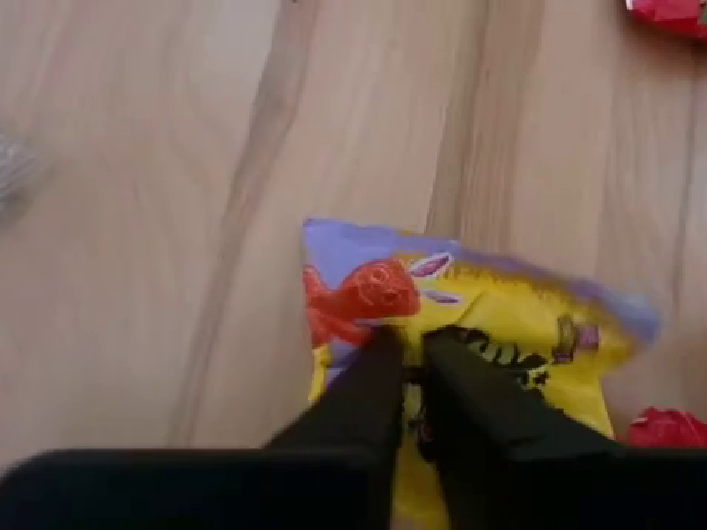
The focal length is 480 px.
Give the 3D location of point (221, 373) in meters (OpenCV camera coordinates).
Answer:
(-0.023, 0.019, 0.085)

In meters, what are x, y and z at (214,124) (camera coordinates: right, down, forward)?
(-0.025, -0.025, 0.086)

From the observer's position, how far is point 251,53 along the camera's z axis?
0.09 metres

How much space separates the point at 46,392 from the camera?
0.264 feet

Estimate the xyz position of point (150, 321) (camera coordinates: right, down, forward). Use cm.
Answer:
(-3.5, 1.0, 8.4)

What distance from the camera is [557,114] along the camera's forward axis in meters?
0.09

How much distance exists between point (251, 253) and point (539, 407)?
0.05 meters

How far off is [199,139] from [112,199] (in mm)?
18

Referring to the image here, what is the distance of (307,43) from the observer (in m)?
0.09

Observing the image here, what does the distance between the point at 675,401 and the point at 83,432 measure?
11.0 cm

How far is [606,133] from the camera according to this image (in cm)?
9.1

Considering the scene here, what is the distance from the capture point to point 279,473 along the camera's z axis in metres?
0.04

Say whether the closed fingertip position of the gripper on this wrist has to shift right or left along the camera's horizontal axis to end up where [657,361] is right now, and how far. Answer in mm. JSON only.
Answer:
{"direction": "right", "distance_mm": 46}

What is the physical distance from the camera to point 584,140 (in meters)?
0.09

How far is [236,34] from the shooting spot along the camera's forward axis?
0.09 m

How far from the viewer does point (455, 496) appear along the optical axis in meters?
0.08

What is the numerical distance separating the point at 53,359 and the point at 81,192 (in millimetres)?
29

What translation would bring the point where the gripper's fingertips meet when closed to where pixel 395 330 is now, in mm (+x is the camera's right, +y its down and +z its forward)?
(-6, -8, -21)

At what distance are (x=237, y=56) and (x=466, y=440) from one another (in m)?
0.08

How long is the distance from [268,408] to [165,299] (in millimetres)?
26

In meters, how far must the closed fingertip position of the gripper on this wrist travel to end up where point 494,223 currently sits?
0.04
